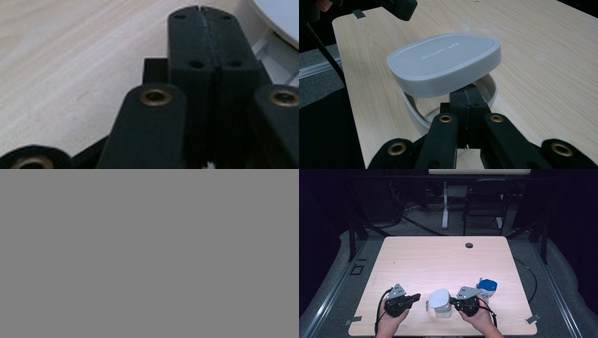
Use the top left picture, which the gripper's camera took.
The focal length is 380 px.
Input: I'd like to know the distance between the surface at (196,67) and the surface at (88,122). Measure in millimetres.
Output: 146 millimetres
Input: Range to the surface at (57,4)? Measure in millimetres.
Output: 263 millimetres
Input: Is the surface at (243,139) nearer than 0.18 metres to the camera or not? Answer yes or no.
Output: yes
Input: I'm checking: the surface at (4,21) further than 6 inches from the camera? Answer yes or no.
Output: yes
